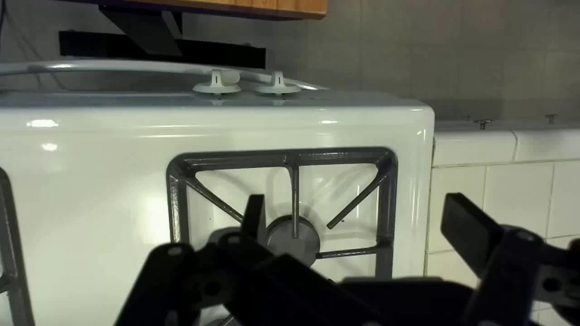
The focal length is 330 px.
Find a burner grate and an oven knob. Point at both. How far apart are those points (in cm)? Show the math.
Burner grate: at (190, 163), depth ≈ 33.0 cm
Oven knob: at (277, 87), depth ≈ 39.4 cm
Difference across the image ≈ 12.3 cm
Depth difference = 39.4 - 33.0 = 6.4 cm
Total distance = √(difference across the image² + depth difference²) = √(12.3² + 6.4²) = 13.9 cm
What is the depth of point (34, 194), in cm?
31.1
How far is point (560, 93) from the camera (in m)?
1.448
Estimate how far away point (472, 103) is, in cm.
135.6
